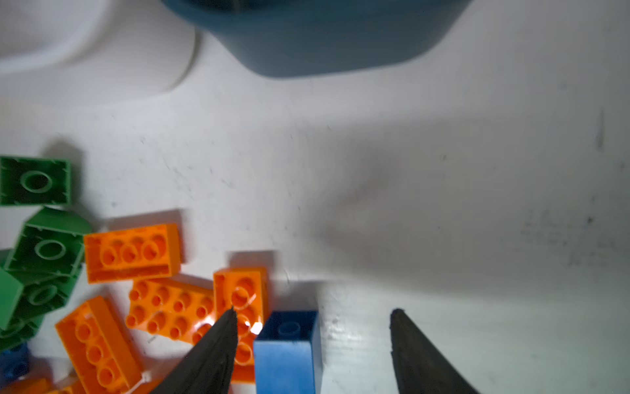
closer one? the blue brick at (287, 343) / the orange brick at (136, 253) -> the blue brick
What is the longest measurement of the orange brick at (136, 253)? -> 2.6 inches
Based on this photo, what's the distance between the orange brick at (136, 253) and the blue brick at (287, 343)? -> 4.6 inches
